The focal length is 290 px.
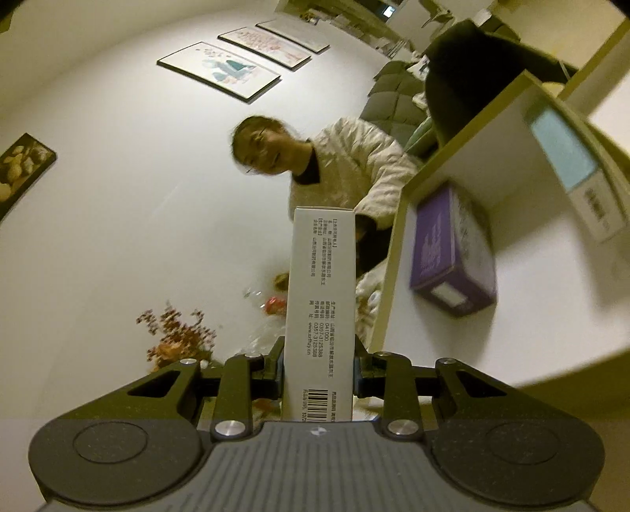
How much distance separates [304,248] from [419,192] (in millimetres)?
289

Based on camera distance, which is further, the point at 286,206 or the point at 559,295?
the point at 286,206

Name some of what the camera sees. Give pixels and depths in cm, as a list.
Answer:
- slim white printed cardboard carton (319, 315): 11.3 cm

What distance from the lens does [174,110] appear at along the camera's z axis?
1129mm

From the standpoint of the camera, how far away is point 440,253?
27.6cm

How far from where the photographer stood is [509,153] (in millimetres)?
272

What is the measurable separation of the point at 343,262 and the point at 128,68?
189.3cm

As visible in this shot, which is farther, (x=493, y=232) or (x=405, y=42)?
(x=405, y=42)

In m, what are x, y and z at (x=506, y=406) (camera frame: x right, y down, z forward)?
(0.046, 0.033, 0.056)

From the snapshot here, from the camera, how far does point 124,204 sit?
0.861m

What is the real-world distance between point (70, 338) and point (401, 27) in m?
4.657

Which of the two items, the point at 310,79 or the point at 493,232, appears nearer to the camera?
the point at 493,232

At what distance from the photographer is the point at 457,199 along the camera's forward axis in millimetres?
308

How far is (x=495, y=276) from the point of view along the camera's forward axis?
0.284m

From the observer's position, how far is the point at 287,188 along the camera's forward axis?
1.236m

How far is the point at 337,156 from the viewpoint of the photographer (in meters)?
0.818

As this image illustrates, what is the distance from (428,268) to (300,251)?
0.668 feet

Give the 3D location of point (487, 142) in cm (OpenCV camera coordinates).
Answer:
(19.4, -14.9, 27.5)
